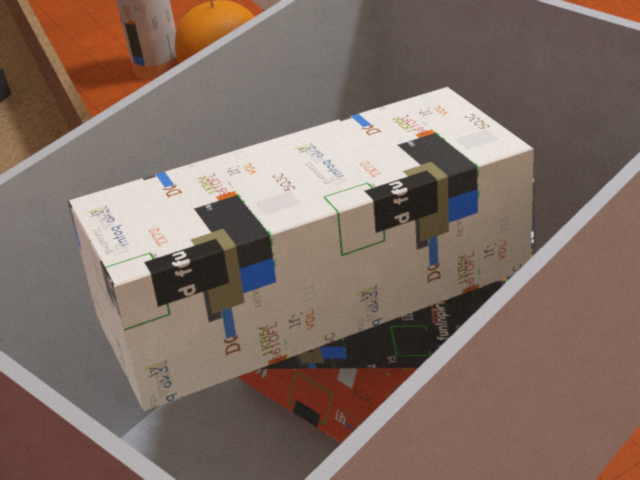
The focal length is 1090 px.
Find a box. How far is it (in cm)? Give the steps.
Position in the image: (302, 240)
Opposite edges: (95, 308), (532, 177)
Apparent size = √((532 - 95)² + (308 - 177)²) = 456 px
Real size ≈ 22.0 cm
Depth = focal length × real size / apparent size = 1090 × 22.0 / 456 = 52.6 cm
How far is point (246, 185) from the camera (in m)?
0.509
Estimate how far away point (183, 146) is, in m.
0.640
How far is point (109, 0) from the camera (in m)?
1.170
